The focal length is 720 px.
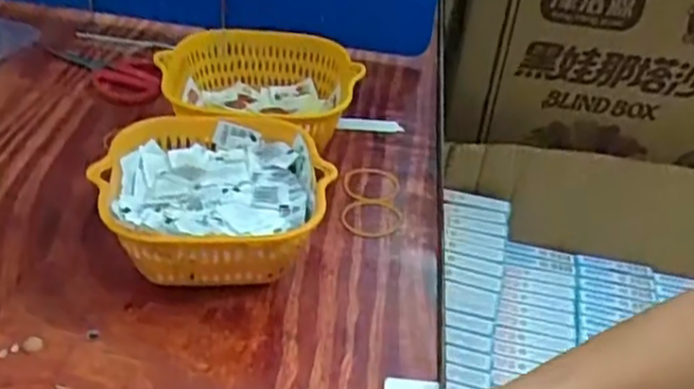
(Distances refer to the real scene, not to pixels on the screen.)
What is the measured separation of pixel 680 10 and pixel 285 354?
591 mm

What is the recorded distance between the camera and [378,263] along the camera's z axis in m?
0.494

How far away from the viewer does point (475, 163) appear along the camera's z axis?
0.817 metres

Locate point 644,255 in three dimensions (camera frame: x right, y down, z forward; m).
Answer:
(0.382, 0.078, 0.925)

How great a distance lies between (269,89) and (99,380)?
0.323 metres

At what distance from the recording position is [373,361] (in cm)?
42.7

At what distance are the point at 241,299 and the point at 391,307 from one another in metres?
0.096

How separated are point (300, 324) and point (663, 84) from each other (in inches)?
22.66

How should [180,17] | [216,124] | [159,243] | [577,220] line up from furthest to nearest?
[577,220], [180,17], [216,124], [159,243]

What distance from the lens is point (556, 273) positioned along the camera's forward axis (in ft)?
2.797

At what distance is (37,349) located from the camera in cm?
41.0

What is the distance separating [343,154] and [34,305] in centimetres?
26.4

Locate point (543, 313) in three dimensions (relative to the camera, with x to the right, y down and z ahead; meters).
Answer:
(0.218, 0.133, 0.801)

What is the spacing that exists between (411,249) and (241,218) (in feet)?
0.419

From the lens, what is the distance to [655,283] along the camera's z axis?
33.76 inches

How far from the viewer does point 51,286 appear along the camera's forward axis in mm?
450

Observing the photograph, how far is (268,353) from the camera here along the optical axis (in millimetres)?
422

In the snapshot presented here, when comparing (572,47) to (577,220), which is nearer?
(572,47)

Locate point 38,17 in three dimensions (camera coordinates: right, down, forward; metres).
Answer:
(-0.317, -0.182, 0.740)

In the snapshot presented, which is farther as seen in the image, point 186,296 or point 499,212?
point 499,212

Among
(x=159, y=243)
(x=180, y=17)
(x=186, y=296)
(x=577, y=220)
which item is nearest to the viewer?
(x=159, y=243)

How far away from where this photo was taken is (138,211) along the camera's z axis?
453 mm

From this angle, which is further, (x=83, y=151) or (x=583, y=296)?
(x=583, y=296)
